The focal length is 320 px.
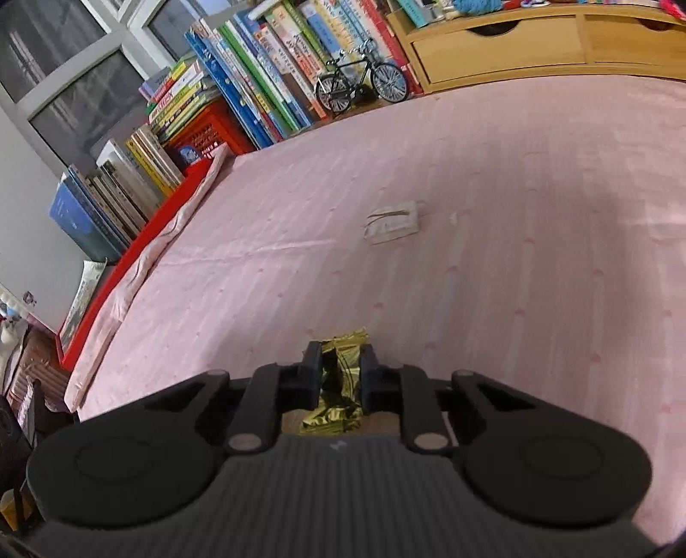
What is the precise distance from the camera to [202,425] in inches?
2.49

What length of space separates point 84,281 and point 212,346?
2.008 feet

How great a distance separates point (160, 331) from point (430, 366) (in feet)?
1.03

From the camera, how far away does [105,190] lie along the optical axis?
0.52m

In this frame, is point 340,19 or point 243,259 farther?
point 340,19

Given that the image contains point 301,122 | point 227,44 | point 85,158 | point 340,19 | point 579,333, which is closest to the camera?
point 579,333

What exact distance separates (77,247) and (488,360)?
2.886 feet

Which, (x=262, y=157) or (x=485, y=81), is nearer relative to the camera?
(x=485, y=81)

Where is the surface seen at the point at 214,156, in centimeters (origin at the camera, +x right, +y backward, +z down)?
(-28.3, -64.4, -26.9)

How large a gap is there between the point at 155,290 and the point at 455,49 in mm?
543

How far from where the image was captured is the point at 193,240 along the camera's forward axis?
450 millimetres

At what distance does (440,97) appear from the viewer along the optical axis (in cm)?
36.0

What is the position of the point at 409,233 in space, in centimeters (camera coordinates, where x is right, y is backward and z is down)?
(4.9, -22.3, -3.1)

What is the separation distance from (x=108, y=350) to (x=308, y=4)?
639mm

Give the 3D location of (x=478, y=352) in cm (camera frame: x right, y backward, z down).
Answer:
(6.9, -14.7, 3.8)

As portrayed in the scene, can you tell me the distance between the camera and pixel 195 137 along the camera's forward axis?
61.9 cm

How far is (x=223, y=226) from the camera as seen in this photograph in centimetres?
41.7

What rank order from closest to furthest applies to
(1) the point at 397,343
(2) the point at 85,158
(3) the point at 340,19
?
(1) the point at 397,343
(3) the point at 340,19
(2) the point at 85,158

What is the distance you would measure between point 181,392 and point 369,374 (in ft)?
0.18

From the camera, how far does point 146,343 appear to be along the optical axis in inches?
13.19

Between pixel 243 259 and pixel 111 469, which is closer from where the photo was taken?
pixel 111 469

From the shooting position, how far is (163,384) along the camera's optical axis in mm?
266

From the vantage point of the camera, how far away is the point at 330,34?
415 millimetres
